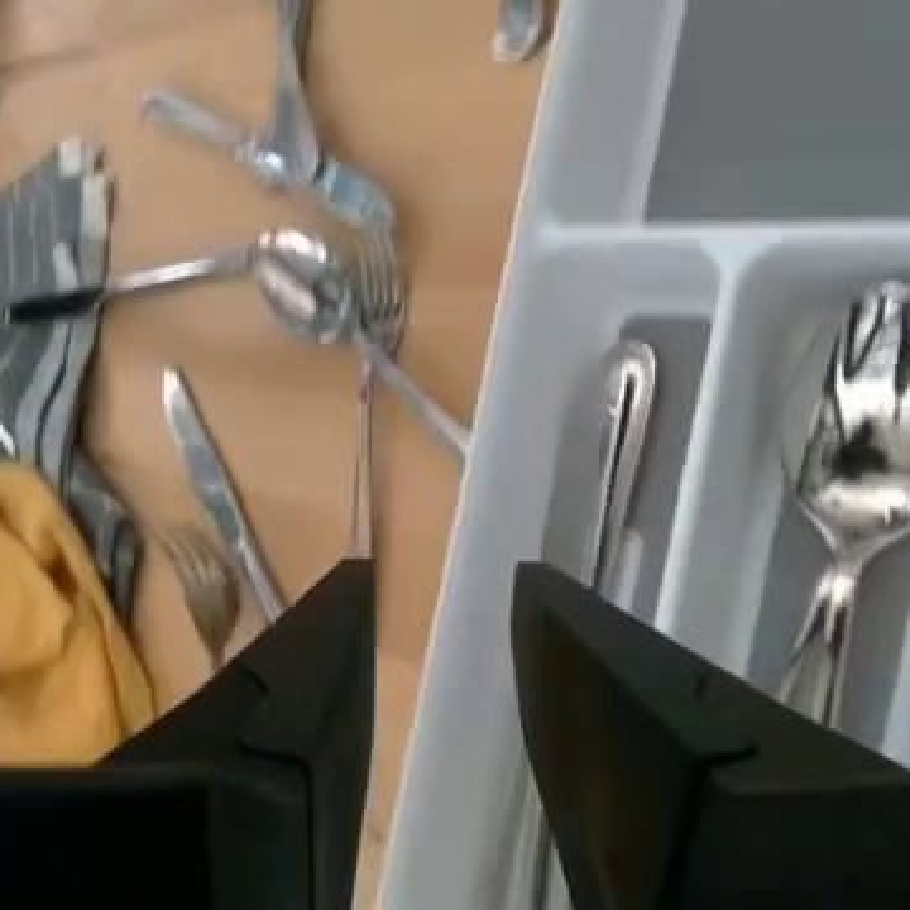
How far apart sideways are the gripper tips and the shiny spoon @ x=863, y=456, and in what direction (cm)? Answer in JSON. Count right as positive.
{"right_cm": 10.9}
Estimate how much forward motion is left before the fingertips draw level with the shiny spoon @ x=863, y=456. I need it in cm. Answer in JSON.
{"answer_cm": 9.0}
